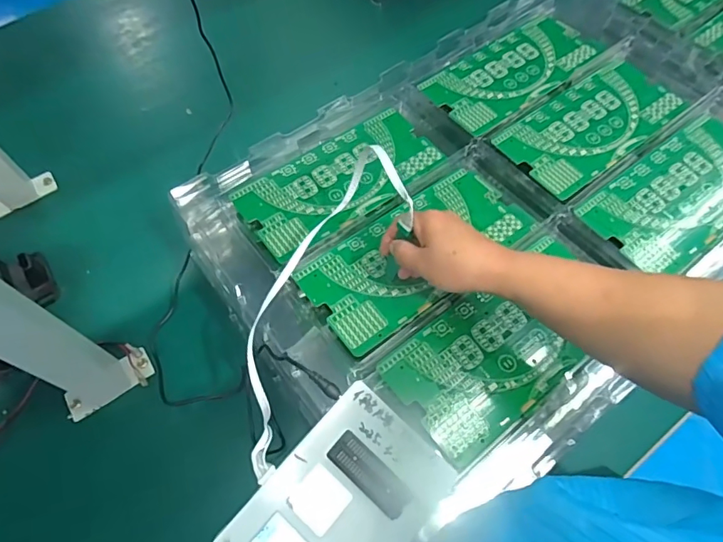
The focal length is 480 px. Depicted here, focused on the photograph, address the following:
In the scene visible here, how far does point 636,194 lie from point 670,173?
51 mm

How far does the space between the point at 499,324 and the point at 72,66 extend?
0.839m

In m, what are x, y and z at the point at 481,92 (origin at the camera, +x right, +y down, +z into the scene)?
(0.152, -0.226, 0.611)

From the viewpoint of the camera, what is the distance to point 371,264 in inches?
19.89

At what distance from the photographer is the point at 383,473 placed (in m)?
0.361

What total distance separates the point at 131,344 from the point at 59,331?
126 mm

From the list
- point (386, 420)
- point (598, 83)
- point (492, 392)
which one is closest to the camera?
point (386, 420)

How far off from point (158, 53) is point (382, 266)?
0.664 metres

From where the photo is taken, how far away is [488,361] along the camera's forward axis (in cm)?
45.1

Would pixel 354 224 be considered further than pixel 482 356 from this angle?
Yes

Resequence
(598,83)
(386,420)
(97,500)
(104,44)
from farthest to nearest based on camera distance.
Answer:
(104,44), (598,83), (97,500), (386,420)

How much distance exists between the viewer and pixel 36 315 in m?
0.433

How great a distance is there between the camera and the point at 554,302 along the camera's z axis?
36.2cm

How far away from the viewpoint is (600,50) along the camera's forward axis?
2.094ft

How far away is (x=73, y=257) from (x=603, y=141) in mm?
699

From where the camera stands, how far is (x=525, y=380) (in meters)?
0.441

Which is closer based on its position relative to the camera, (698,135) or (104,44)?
(698,135)

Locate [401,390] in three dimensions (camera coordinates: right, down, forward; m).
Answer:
(0.036, 0.107, 0.437)

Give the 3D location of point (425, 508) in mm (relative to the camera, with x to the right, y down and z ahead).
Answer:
(47, 176, 358)

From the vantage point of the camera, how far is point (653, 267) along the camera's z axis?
0.487m

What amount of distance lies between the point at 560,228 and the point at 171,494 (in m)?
0.525

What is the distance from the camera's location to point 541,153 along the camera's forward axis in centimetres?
56.0

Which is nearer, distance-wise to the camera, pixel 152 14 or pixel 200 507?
pixel 200 507
